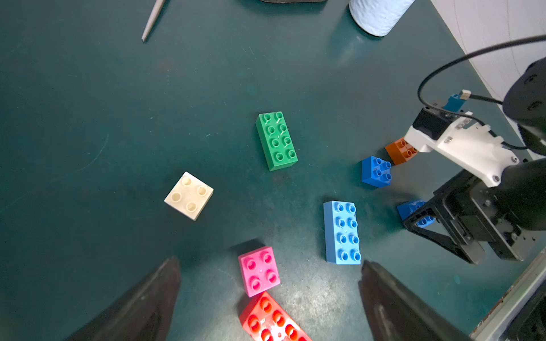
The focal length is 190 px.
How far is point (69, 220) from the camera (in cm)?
16.1
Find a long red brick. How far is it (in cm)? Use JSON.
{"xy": [272, 320], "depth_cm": 16.7}
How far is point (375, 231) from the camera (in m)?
0.247
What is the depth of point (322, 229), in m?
0.226
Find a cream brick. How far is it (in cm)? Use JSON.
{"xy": [188, 195], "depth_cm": 17.7}
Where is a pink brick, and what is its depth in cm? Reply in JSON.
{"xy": [259, 270], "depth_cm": 17.5}
